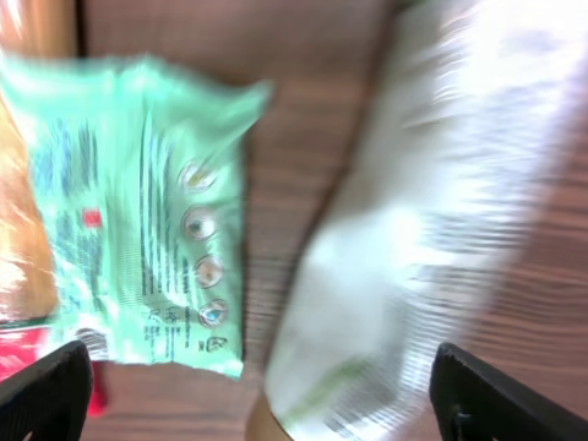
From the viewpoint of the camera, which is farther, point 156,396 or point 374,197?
point 156,396

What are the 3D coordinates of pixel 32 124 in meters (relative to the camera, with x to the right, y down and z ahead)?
(-0.080, -0.029, 0.114)

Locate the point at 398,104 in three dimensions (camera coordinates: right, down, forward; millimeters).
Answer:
(36, -40, 142)

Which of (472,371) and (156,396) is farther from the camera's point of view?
(156,396)

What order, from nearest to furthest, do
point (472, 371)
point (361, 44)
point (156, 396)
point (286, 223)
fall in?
point (472, 371) → point (361, 44) → point (286, 223) → point (156, 396)

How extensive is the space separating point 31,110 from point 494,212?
162 millimetres

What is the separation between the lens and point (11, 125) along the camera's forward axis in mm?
119

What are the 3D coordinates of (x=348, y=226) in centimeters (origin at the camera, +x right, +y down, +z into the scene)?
(2.1, 0.2, 15.9)

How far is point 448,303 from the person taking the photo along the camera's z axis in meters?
0.170

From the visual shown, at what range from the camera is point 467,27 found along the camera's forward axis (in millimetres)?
130

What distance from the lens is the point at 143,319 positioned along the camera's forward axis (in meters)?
0.142

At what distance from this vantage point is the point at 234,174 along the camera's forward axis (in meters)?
0.134

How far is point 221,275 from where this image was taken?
14.6 centimetres

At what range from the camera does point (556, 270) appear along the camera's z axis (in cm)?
16.2

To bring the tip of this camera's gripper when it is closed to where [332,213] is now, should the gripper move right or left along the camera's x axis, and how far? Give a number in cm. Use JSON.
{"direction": "right", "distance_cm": 2.3}

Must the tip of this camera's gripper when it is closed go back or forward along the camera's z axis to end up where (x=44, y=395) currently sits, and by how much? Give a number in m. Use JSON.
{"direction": "back", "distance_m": 0.023}

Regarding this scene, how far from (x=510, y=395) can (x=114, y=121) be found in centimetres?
11.9

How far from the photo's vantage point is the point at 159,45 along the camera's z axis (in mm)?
138

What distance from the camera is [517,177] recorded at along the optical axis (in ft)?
0.486

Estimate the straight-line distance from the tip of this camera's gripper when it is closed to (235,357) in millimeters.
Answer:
84

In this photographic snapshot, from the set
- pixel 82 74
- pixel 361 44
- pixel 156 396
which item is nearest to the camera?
pixel 82 74

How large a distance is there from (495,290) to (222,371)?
0.399ft

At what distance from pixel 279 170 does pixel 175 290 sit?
59mm

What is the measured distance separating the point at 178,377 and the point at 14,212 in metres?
0.111

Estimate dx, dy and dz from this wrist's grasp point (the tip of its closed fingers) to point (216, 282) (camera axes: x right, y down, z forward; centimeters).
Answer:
(-2.1, -1.1, 5.1)

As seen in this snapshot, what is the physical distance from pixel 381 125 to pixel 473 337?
0.100 m
